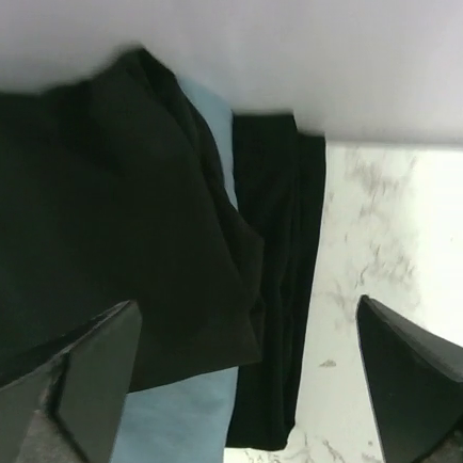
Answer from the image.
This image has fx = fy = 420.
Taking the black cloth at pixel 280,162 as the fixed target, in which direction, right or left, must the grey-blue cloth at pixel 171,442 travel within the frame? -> right
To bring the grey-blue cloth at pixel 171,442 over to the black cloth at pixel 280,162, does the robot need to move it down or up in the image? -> up
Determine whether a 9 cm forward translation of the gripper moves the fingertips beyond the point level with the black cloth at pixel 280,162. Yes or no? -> no
